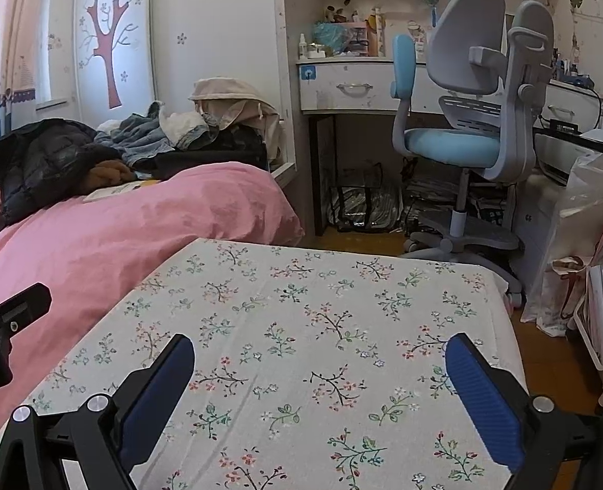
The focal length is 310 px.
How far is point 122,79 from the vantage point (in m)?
1.195

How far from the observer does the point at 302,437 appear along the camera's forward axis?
221 mm

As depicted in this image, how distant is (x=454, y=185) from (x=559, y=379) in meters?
1.047

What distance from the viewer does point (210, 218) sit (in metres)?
0.615

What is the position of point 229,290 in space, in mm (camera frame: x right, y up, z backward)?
(-96, -61, -412)

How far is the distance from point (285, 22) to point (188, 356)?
1145 mm

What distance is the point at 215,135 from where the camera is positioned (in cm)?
102.0

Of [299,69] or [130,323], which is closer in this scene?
[130,323]

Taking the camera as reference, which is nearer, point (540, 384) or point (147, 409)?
point (147, 409)

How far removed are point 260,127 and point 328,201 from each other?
539mm

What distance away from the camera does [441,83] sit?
0.644 m

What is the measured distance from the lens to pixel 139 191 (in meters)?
0.665

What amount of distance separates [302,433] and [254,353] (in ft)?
0.349

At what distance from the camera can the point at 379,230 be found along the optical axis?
1.452m

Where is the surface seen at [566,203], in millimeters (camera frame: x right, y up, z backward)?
(691, 112, -602)

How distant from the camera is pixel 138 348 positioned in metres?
0.316

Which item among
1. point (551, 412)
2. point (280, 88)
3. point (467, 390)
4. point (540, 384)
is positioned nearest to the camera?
point (551, 412)
